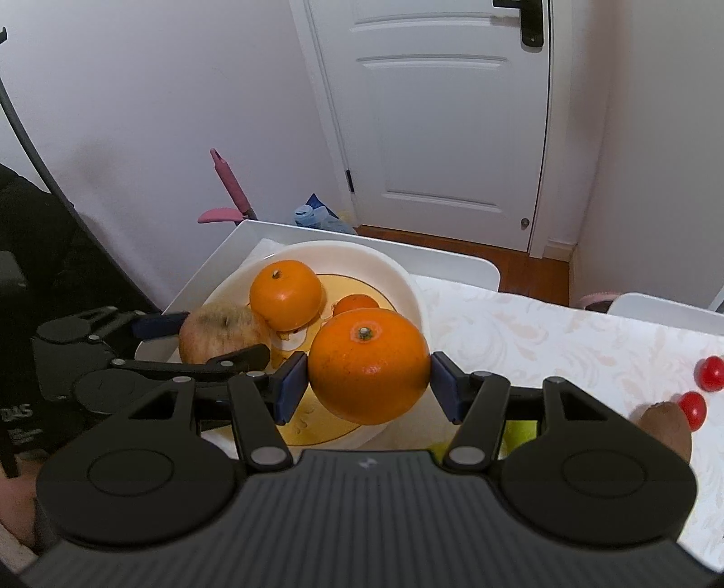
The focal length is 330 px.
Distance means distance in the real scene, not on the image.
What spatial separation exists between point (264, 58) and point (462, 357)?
3.431 feet

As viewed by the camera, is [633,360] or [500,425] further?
[633,360]

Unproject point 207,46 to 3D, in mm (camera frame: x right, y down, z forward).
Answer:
(-419, -615, 661)

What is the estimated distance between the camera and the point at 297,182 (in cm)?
118.5

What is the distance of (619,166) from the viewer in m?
0.656

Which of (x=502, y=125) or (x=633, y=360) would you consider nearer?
(x=633, y=360)

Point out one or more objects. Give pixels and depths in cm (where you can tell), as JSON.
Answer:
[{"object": "kiwi", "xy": [664, 430]}, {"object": "plate", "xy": [398, 276], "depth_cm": 27.3}, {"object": "white tray", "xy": [452, 266], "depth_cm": 28.0}, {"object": "small tangerine", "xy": [356, 303]}]

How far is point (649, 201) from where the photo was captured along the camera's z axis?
471mm

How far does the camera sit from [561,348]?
23.3 cm

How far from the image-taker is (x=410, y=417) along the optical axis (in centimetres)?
22.4

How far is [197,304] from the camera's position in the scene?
30.8cm

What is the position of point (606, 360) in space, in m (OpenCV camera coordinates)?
(0.195, 0.066, 0.216)

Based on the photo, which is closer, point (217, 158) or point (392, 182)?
point (217, 158)

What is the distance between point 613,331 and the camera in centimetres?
22.8

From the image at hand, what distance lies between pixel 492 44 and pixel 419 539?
3.584ft

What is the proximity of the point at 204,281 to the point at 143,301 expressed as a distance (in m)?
0.403

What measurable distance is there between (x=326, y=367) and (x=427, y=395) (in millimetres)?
133

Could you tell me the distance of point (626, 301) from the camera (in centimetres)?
21.8
